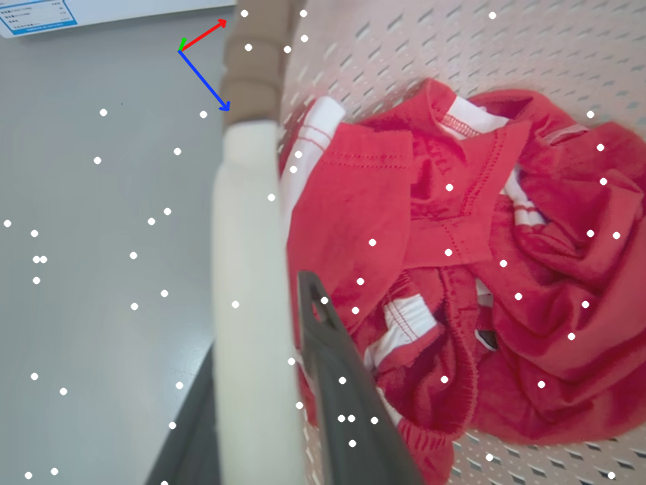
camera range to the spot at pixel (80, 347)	15.7cm
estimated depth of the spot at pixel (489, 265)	17.7cm
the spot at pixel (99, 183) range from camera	16.0cm
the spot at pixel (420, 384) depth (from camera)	15.8cm
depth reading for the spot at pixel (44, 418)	15.2cm
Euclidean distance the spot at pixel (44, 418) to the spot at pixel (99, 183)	12.8cm
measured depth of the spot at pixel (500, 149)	17.1cm
